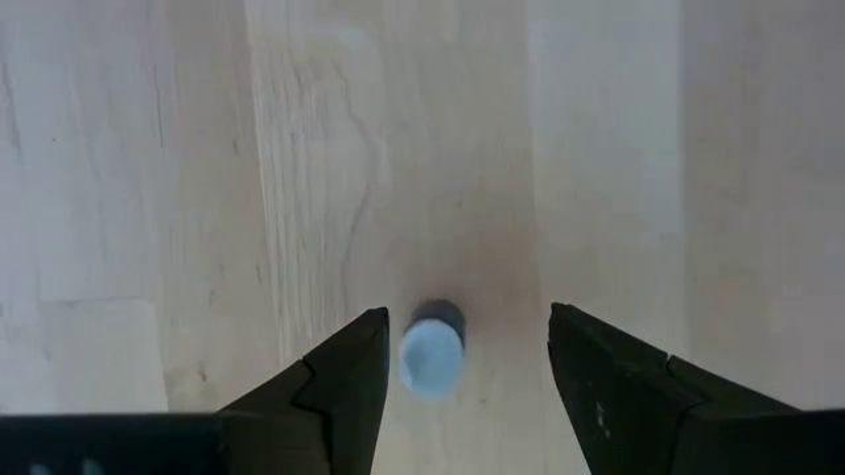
You point straight at the pale cap at (432, 355) after moving one centimetre to the left and one centimetre down.
